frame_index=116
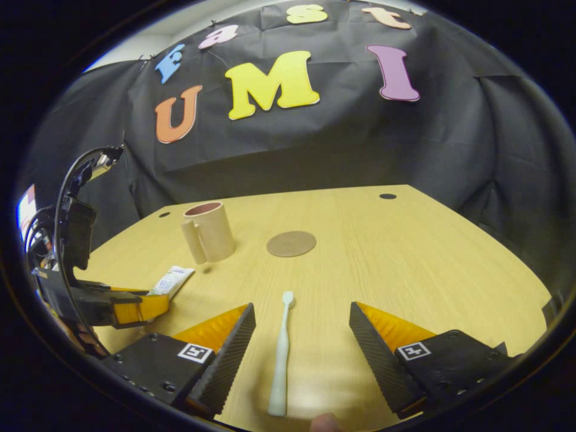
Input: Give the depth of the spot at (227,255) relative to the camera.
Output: 32.3 centimetres
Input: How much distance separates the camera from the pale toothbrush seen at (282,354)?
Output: 13.0 centimetres
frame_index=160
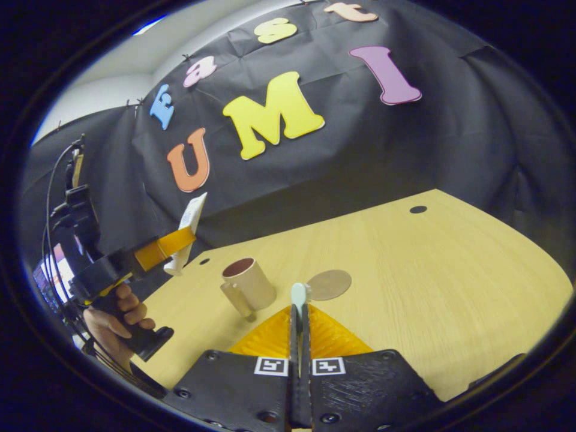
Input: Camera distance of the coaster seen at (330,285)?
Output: 32.2 centimetres
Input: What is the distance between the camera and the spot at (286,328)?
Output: 10.4 centimetres
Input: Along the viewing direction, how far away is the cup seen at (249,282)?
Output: 30.3 centimetres
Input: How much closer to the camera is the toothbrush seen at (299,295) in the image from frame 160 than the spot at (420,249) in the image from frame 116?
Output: 10.9 centimetres
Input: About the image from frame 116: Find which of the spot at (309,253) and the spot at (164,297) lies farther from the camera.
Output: the spot at (309,253)
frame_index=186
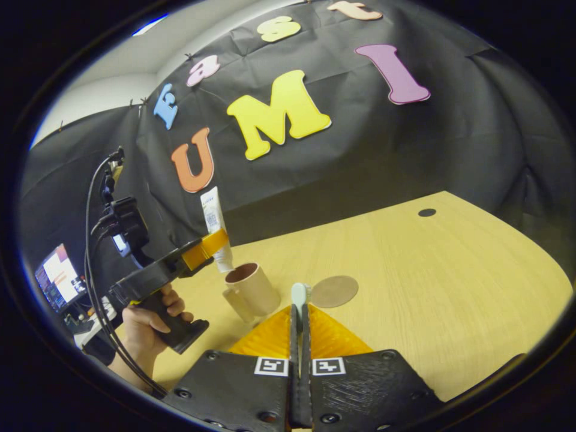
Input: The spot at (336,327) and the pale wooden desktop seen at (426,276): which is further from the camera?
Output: the pale wooden desktop seen at (426,276)
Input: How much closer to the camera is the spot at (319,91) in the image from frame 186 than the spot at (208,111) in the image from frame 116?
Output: 13.9 centimetres
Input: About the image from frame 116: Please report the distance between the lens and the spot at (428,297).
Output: 15.9 centimetres
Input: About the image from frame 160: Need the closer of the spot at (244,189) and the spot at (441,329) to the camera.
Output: the spot at (441,329)
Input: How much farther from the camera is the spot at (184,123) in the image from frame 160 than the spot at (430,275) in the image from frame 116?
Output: 60.7 centimetres
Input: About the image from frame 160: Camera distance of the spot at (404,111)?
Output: 43.0 centimetres
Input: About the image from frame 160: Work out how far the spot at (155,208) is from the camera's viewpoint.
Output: 104.3 centimetres
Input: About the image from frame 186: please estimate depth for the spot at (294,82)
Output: 53.1 centimetres
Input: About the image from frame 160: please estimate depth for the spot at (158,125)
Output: 88.6 centimetres
